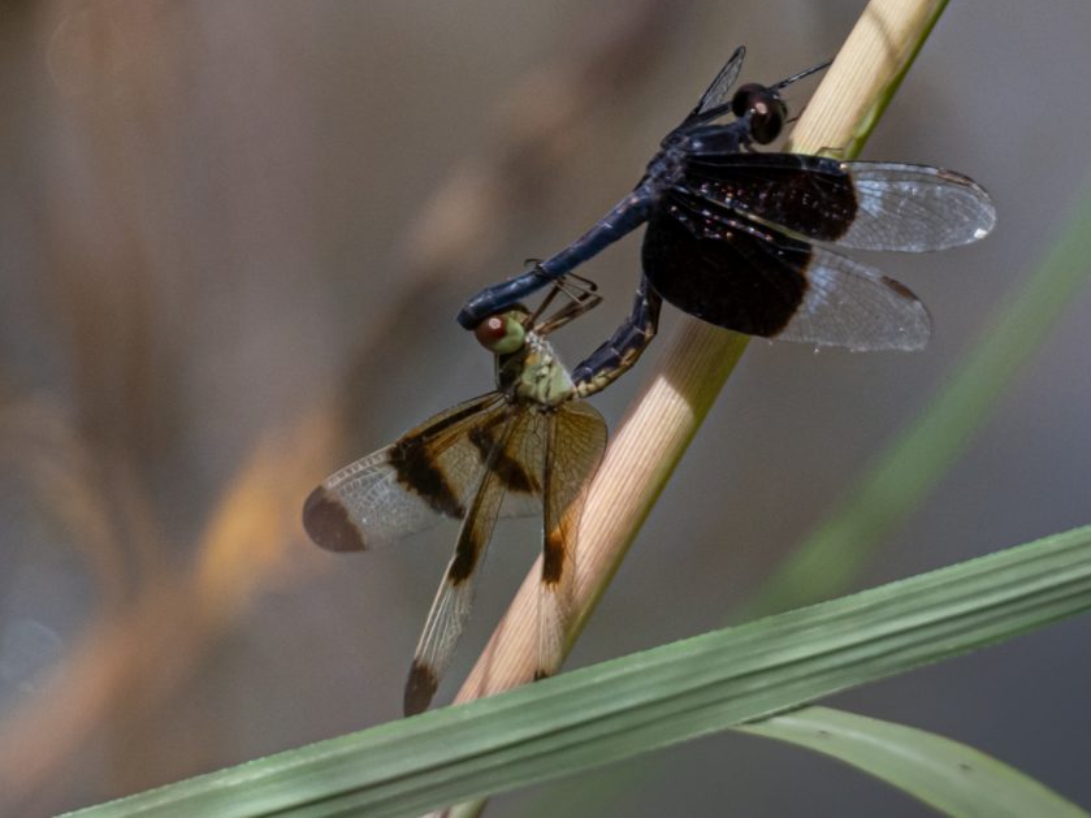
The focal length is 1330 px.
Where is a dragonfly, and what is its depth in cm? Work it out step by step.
Position in the image: (765, 236)
Edge pixels: (460, 311), (992, 215)
Size in the image = √((992 − 460)² + (311 − 215)²) = 541 px
Physical size ≈ 3.9 cm
Distance from the camera = focal length × physical size ÷ size in the image = 1330 × 3.9 ÷ 541 = 9.6 cm
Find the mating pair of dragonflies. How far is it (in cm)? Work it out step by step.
Position in the image: (688, 262)
Edge pixels: (336, 549), (922, 165)
Size in the image = √((922 − 336)² + (549 − 165)²) = 701 px
Physical size ≈ 5.2 cm
Distance from the camera = focal length × physical size ÷ size in the image = 1330 × 5.2 ÷ 701 = 9.9 cm
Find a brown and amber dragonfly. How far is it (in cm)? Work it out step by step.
Position in the image: (483, 480)
Edge pixels: (406, 712), (591, 284)
Size in the image = √((591 − 406)² + (712 − 284)²) = 466 px
Physical size ≈ 3.7 cm
Distance from the camera = focal length × physical size ÷ size in the image = 1330 × 3.7 ÷ 466 = 10.6 cm
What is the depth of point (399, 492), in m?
0.109
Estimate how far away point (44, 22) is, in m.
0.144
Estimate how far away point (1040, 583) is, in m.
0.075
